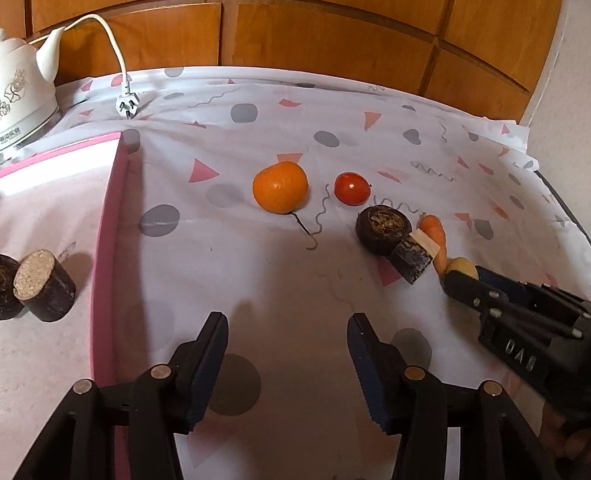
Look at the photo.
1. Can you tell how far the surface at 116,378 is from the camera, in centimeters? Use a full sentence.
The range from the camera to the surface at 116,378 is 10.4 cm.
2. Tell me the distance from the camera to the surface at 408,112. [centimeters] Use a full sentence.
Measured from the camera, the surface at 408,112 is 42.3 cm away.
3. what is distance of the surface at 143,321 to the camera
[centimeters] Use a full sentence.
Seen from the camera, the surface at 143,321 lies at a depth of 12.8 cm.
